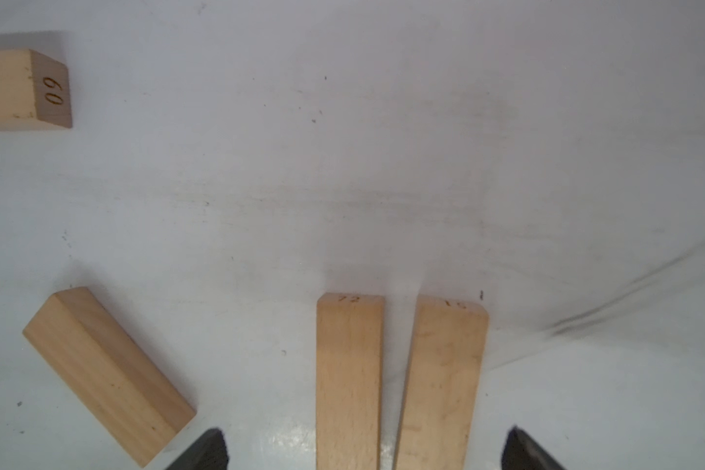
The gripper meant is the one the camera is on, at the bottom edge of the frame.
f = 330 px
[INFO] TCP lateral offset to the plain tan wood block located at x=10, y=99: Left: 13.5 cm
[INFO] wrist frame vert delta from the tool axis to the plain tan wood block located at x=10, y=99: Up: 8.2 cm
